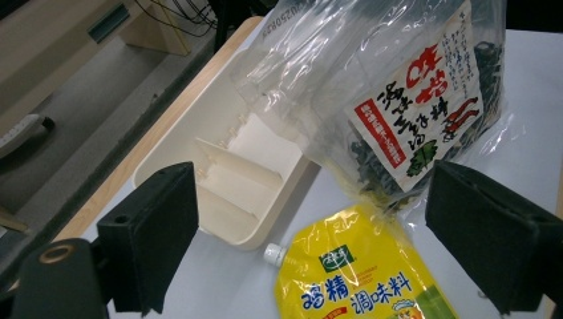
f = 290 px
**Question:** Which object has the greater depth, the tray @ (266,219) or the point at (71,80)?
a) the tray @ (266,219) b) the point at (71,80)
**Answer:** b

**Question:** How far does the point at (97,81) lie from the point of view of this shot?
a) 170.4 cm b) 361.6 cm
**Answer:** a

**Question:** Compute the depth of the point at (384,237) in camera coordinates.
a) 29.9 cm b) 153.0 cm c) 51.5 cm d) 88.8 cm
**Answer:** a

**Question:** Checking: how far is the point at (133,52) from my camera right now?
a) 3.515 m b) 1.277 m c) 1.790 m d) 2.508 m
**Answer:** c

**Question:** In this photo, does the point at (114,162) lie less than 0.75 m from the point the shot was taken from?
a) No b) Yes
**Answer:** a

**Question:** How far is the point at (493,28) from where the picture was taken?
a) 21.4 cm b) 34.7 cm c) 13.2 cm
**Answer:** a

